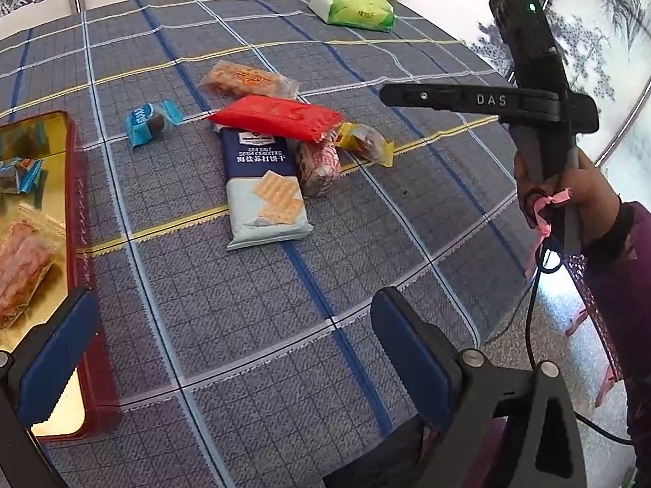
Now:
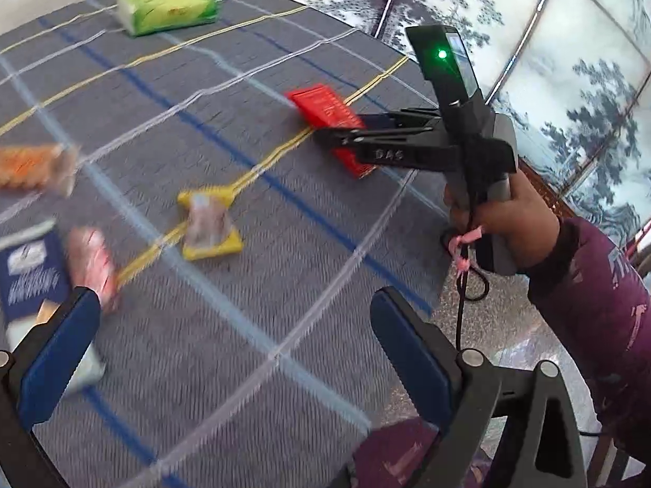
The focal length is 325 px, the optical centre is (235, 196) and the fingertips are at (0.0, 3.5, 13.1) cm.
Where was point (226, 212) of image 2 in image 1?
[403, 158]
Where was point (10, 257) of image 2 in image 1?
[241, 134]
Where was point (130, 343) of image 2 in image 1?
[330, 220]
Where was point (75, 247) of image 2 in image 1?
[308, 138]
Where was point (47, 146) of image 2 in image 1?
[273, 73]
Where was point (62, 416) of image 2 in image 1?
[258, 262]
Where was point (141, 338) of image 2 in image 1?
[339, 219]
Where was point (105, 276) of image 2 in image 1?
[336, 162]
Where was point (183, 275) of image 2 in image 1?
[374, 187]
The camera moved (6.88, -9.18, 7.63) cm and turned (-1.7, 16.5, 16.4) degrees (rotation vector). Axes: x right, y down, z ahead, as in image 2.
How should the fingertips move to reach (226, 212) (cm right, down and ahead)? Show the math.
Same point in image 1: (403, 158)
Lens distortion: too large to triangulate
Depth ≈ 23.8 cm
Right of the camera = (x - centre x) × depth / focal length = (226 - 235) × 23.8 / 325 = -0.7 cm
Down from the camera = (y - centre y) × depth / focal length = (212 - 196) × 23.8 / 325 = 1.2 cm
From the fingertips = (right, down, depth) - fingertips = (-0.7, 1.2, 23.8) - (0.0, 3.5, 13.1) = (-0.7, -2.3, 10.7) cm
Between the fingers? no
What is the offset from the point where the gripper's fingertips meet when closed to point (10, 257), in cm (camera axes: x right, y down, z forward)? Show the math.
Same point in image 1: (241, 134)
Lens distortion: too large to triangulate
Depth ≈ 18.2 cm
Right of the camera ≈ -15.5 cm
Down from the camera ≈ 4.2 cm
From the fingertips = (right, down, depth) - fingertips = (-15.5, 4.2, 18.2) - (0.0, 3.5, 13.1) = (-15.5, 0.7, 5.1) cm
Between the fingers? no
